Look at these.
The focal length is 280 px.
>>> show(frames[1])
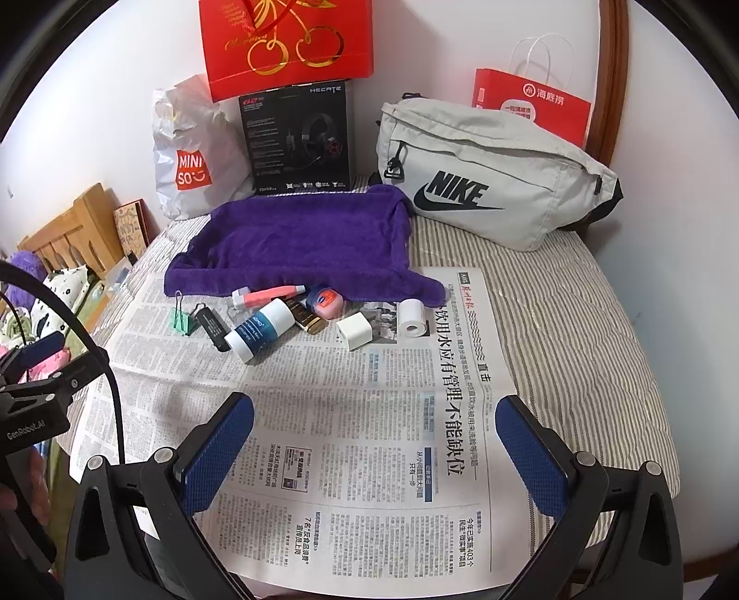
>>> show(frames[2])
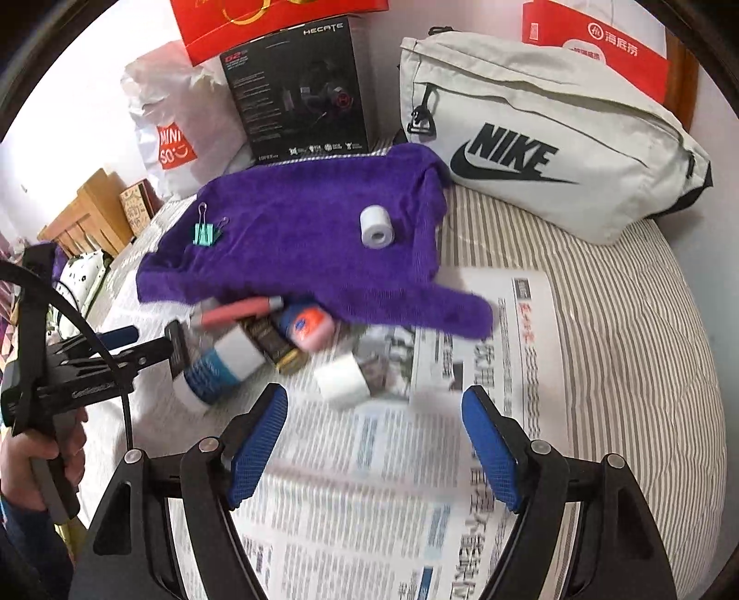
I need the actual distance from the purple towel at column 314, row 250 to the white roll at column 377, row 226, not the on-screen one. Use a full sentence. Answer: A straight line from the purple towel at column 314, row 250 to the white roll at column 377, row 226 would be 7.1 cm long.
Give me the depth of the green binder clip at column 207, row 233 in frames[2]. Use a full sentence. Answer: The depth at the green binder clip at column 207, row 233 in frames[2] is 30.4 cm.
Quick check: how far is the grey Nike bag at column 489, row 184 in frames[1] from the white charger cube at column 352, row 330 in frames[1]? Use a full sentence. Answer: The straight-line distance between the grey Nike bag at column 489, row 184 in frames[1] and the white charger cube at column 352, row 330 in frames[1] is 29.1 cm.
